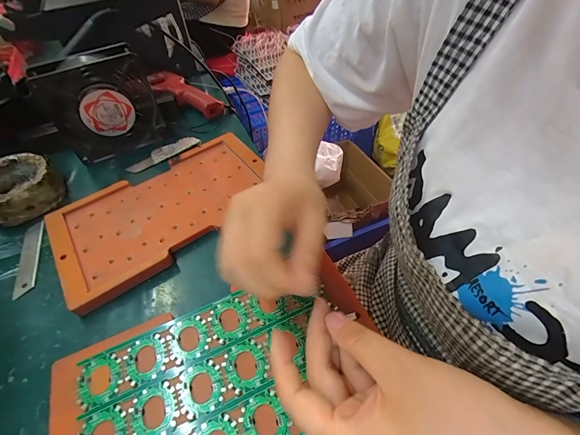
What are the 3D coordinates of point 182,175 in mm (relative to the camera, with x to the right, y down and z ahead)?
(-133, -52, 382)

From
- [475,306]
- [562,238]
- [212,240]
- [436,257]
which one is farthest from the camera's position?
[212,240]

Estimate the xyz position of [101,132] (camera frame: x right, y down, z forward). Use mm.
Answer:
(-244, -110, 401)

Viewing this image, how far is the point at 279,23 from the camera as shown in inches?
89.62

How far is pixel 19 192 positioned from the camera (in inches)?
13.32

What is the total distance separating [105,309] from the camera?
0.288m

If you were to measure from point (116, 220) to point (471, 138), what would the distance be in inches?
13.40

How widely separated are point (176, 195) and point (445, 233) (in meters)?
0.282

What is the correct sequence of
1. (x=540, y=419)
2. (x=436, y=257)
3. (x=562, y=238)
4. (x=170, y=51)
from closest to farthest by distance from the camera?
1. (x=540, y=419)
2. (x=562, y=238)
3. (x=436, y=257)
4. (x=170, y=51)

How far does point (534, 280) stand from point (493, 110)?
99 millimetres

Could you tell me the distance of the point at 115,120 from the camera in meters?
0.398

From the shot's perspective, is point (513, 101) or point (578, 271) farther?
point (513, 101)

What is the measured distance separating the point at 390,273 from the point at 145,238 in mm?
277

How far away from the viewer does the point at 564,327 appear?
0.153 meters

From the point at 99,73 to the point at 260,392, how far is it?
0.409 m

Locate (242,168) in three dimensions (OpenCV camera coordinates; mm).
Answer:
(-58, -60, 384)

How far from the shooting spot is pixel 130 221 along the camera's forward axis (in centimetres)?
34.0

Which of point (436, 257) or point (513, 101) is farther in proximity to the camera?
point (436, 257)

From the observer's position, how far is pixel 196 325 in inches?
10.07

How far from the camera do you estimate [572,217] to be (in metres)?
0.162

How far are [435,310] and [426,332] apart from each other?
105 mm

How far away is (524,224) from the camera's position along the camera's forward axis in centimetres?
17.9

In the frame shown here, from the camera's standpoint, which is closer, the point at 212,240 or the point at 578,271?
the point at 578,271
